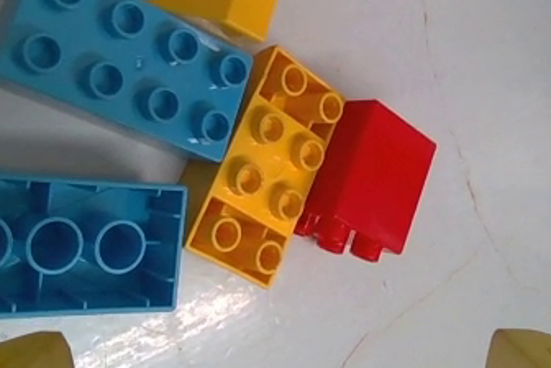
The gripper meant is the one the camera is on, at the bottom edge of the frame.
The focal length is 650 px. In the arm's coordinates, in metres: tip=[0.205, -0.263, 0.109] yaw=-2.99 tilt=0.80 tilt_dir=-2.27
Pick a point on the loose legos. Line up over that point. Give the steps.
Loose legos: at (136, 59)
Spot straight below the gripper: (85, 284)
Gap right in the picture ≈ 0.012 m
Gap up in the picture ≈ 0.054 m
Picture right, in the arm's axes = (cos(yaw), sin(yaw)) = (cos(-2.99), sin(-2.99)) = (-0.989, -0.151)
Picture up, in the arm's axes = (-sin(yaw), cos(yaw)) = (0.151, -0.989)
Move = gap right * picture right + gap up * picture up = 0.012 * (-0.989, -0.151) + 0.054 * (0.151, -0.989) = (-0.004, -0.055) m
Goal = tip + move = (0.205, -0.263) + (-0.004, -0.055) = (0.201, -0.318) m
Length of the move = sqrt((-0.004)^2 + (-0.055)^2) = 0.055 m
Lined up before the move (within 0.02 m)? 0.055 >= 0.02, so no
